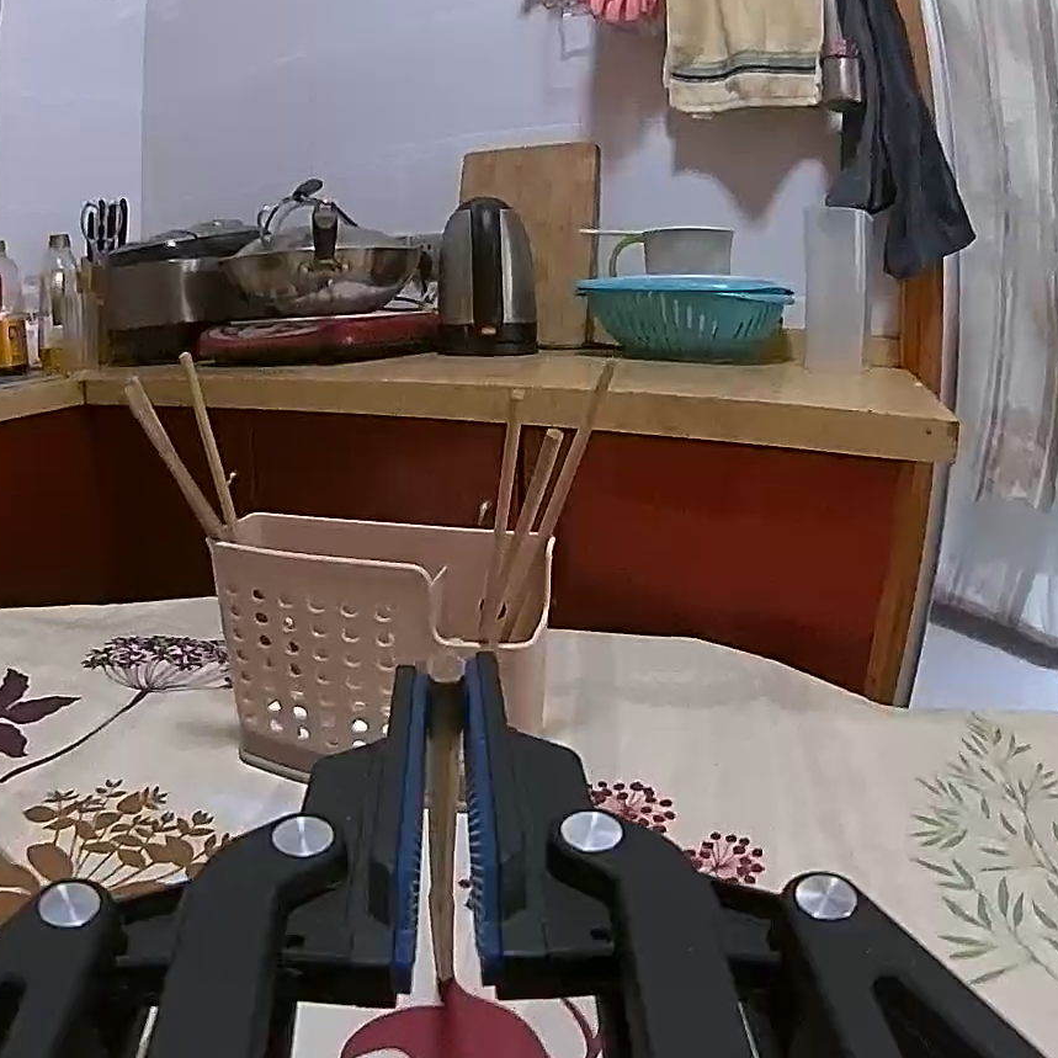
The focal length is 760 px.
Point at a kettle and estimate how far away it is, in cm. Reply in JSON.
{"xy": [485, 244], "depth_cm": 100.6}
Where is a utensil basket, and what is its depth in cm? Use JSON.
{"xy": [328, 605], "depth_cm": 38.6}
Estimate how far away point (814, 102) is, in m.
0.91
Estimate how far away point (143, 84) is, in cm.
165.9
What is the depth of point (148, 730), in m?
0.47
